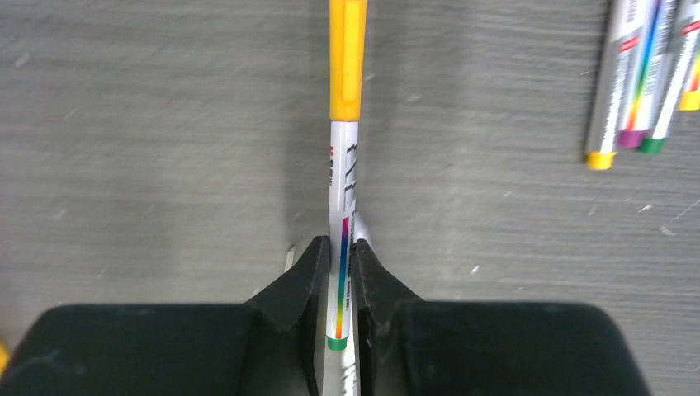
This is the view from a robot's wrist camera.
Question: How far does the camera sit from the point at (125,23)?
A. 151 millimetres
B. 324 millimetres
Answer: A

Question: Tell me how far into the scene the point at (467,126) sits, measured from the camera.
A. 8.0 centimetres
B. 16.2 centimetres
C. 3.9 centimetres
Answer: B

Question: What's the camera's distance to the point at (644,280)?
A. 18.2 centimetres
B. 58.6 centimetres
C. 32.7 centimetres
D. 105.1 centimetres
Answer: A

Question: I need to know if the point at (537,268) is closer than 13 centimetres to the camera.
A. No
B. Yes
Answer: A

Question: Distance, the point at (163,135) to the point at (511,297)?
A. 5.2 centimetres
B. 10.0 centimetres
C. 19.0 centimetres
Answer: C

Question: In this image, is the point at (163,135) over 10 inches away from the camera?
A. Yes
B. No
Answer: B

